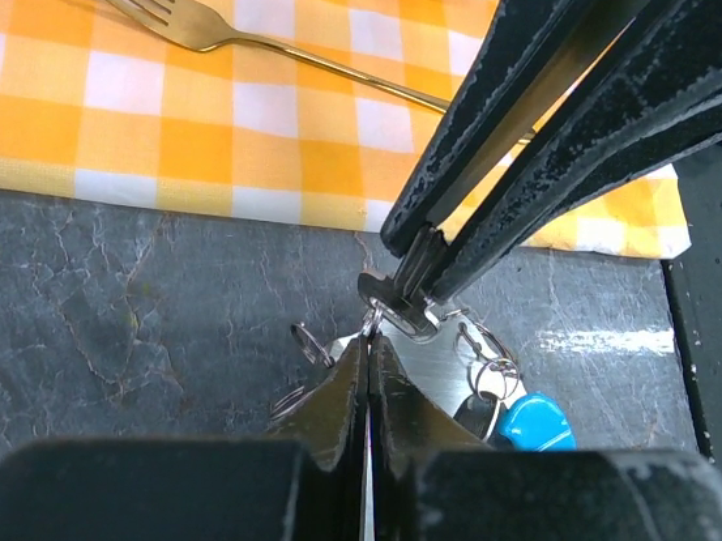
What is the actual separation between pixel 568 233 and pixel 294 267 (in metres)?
0.13

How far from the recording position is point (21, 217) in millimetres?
174

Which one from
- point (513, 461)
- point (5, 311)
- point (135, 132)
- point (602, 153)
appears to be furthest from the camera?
point (135, 132)

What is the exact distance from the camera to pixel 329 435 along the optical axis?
8.2cm

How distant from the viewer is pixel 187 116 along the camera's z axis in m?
0.20

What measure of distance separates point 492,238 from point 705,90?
3.4 centimetres

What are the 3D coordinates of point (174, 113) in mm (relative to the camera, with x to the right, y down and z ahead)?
(-70, -59, 195)

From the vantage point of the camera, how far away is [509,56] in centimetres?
7.2

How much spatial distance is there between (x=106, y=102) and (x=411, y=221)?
14.9 cm

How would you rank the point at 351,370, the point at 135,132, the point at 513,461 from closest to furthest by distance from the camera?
1. the point at 513,461
2. the point at 351,370
3. the point at 135,132

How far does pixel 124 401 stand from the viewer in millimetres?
167

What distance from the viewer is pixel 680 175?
289mm

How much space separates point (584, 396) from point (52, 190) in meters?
0.23

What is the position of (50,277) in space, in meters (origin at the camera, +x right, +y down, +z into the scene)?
(-0.103, 0.002, 0.171)

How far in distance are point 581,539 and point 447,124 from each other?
2.53 inches

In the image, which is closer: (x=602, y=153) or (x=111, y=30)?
(x=602, y=153)

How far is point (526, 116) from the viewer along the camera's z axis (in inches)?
3.33

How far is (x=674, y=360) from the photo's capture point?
248 millimetres

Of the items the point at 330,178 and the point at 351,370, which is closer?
the point at 351,370

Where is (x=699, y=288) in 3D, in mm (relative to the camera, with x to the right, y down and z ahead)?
(182, 9, 268)

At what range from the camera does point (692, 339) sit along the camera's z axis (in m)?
0.26

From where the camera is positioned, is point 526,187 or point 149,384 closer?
point 526,187

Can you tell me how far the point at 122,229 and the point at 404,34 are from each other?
159 millimetres
